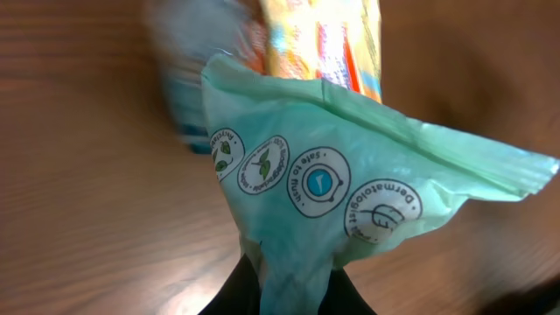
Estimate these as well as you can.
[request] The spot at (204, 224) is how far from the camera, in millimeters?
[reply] 267 millimeters
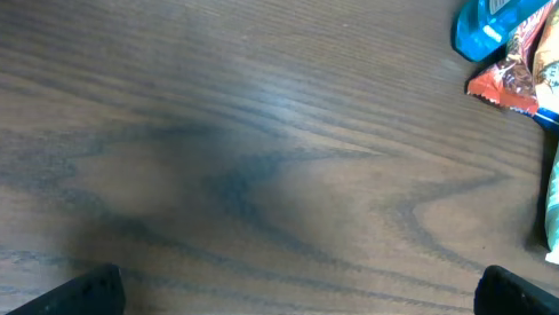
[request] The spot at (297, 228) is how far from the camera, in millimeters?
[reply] 212 millimeters
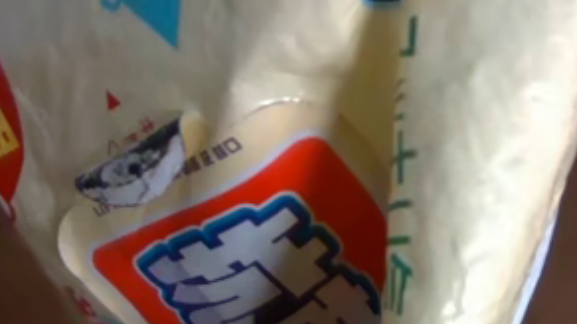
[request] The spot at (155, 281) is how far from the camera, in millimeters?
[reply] 93 millimeters
